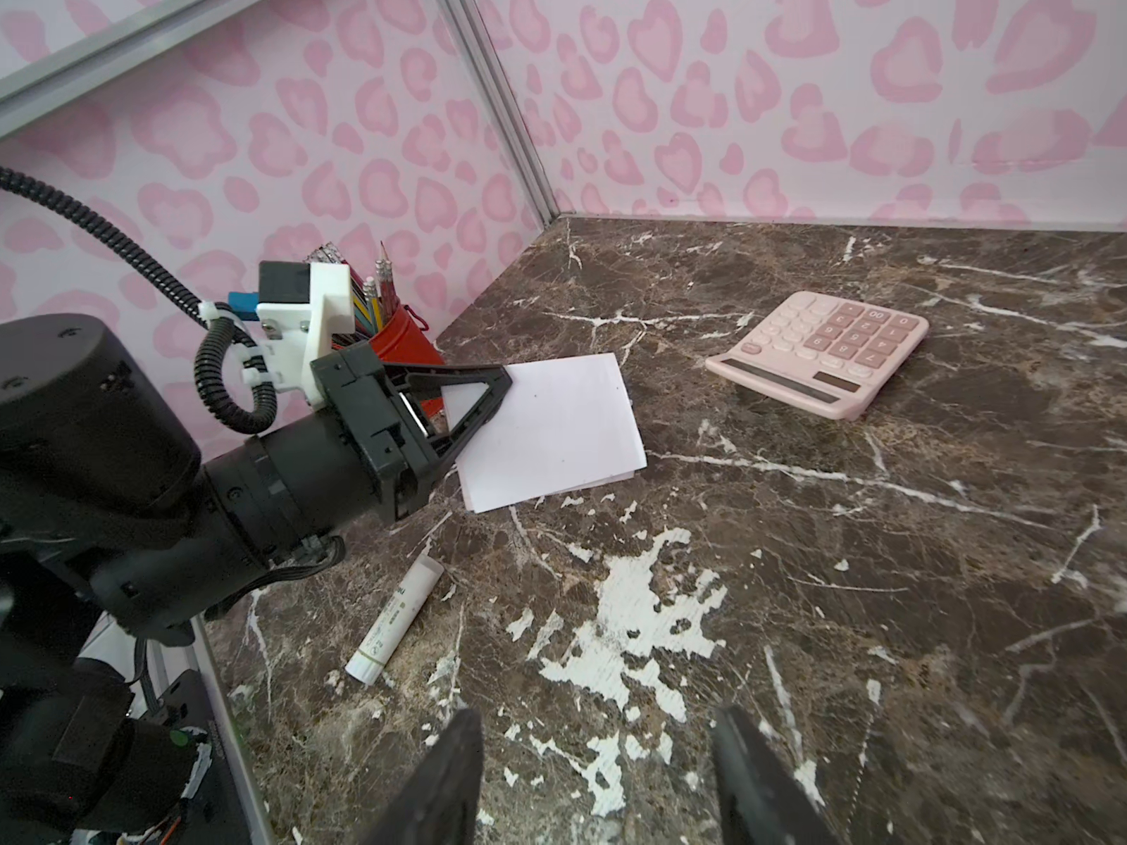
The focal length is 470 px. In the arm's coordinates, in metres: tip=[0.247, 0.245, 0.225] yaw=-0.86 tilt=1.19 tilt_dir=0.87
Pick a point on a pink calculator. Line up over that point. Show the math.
Pink calculator: at (825, 350)
Going straight down, the gripper lands at: (746, 786)
Offset right in the image: about 0.120 m
Offset up in the image: about 0.267 m
Image right, in the arm's axes = (cos(yaw), sin(yaw)) = (cos(-0.86), sin(-0.86)) = (0.652, -0.758)
Image up, in the arm's axes = (-sin(yaw), cos(yaw)) = (0.758, 0.652)
Move = offset right * image right + offset up * image up = 0.120 * (0.652, -0.758) + 0.267 * (0.758, 0.652) = (0.281, 0.083) m
Goal = tip + move = (0.247, 0.245) + (0.281, 0.083) = (0.528, 0.328) m
Distance to move = sqrt(0.281^2 + 0.083^2) = 0.293 m
Lined up already (within 0.02 m)? 0.293 >= 0.02, so no
